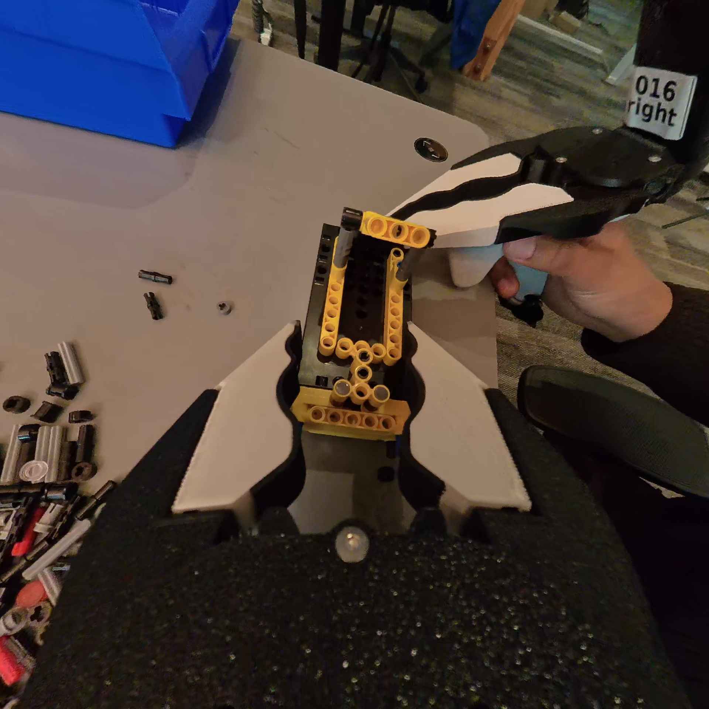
(1) What distance is the blue bin at [96, 65] from the camera at in centimetres? Digits only.
Solution: 16.7
(2) What distance is the chair armrest at [613, 422] from the camera at in centimetres? Digits only.
Solution: 31.2
(3) What distance is the spot at [239, 10] from the camera at in centimetres? Digits only.
Solution: 168.5
(4) What distance is the grey table at [249, 192] from the camera at in centimetres? Digits only.
Solution: 21.6
